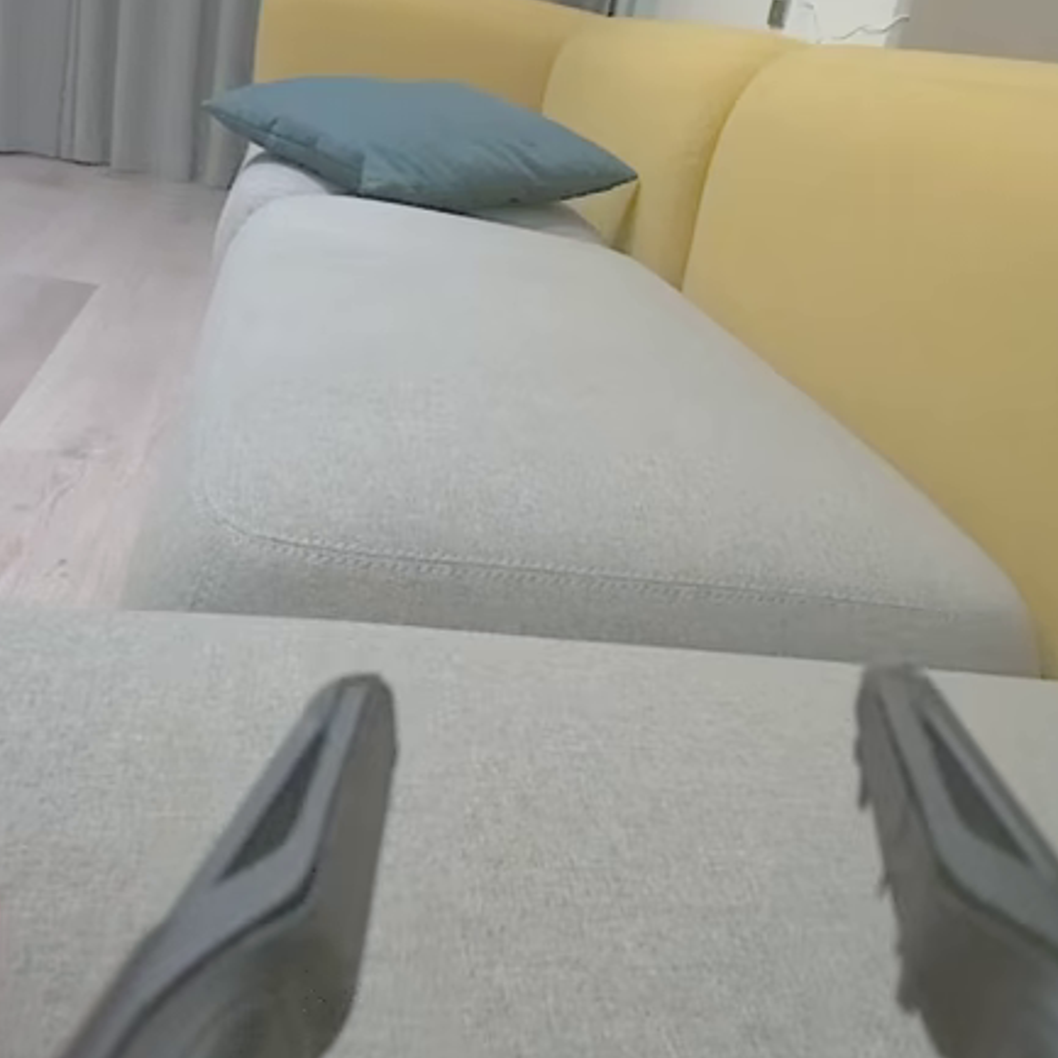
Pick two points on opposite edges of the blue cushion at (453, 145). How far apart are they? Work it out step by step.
Real size ≈ 54.4 cm
Opposite edges: (241, 134), (612, 154)
Size in pixels = √((612 - 241)² + (154 - 134)²) = 372 px
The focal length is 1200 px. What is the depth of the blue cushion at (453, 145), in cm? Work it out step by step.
Depth = focal length × real size / size in pixels = 1200 × 54.4 / 372 = 175.5 cm
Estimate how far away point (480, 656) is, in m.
0.482
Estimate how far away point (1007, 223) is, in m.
0.945
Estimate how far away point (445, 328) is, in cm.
95.8
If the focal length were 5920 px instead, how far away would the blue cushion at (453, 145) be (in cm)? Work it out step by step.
Depth = focal length × real size / size in pixels = 5920 × 54.4 / 372 = 865.7 cm
